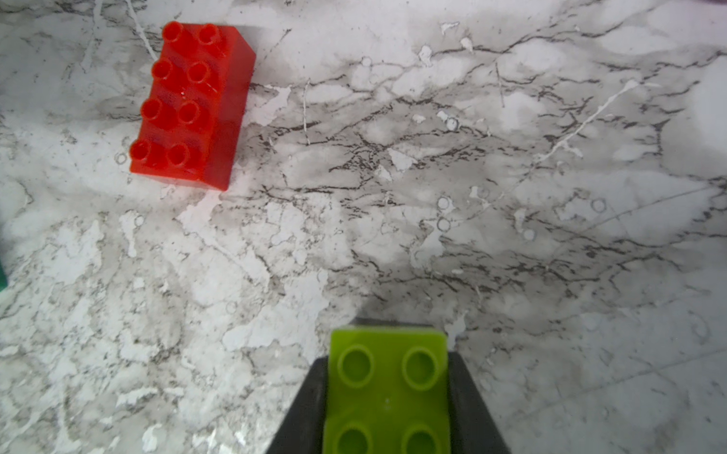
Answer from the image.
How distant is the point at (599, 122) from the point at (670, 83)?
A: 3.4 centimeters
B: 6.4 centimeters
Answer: A
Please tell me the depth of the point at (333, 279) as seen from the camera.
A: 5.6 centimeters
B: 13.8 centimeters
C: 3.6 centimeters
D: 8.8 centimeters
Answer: B
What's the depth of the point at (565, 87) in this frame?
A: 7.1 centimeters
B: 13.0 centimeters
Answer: B
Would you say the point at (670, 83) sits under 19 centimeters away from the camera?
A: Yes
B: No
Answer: A
